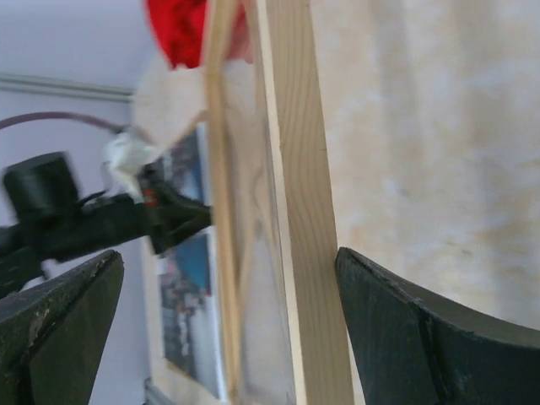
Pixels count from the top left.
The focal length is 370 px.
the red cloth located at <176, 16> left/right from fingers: Left 7.5 centimeters
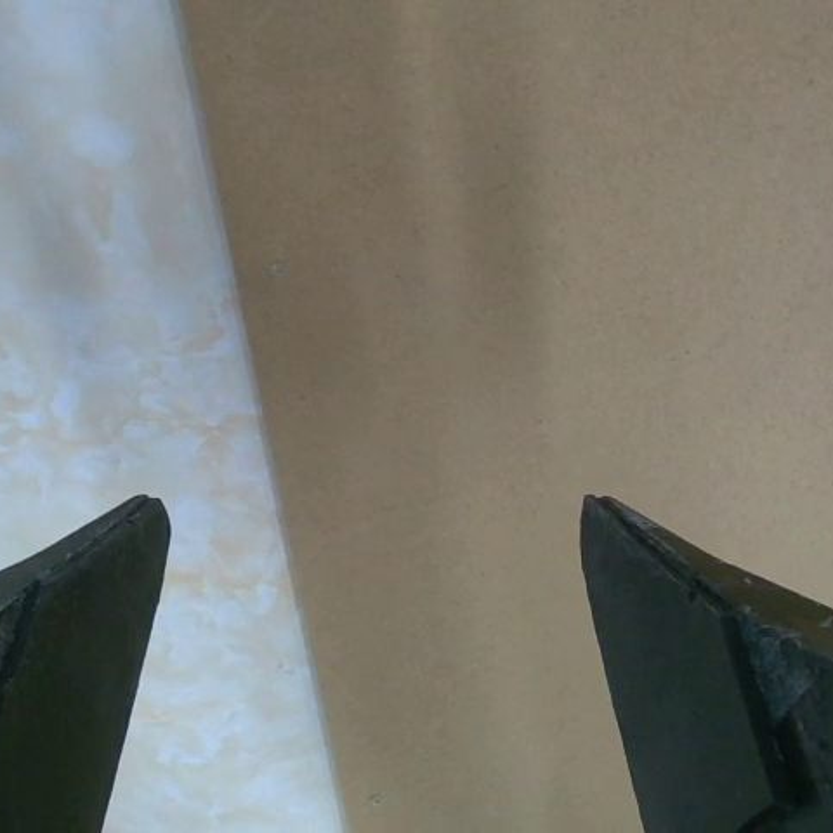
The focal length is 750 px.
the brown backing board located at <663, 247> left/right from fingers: Right 8.3 centimeters
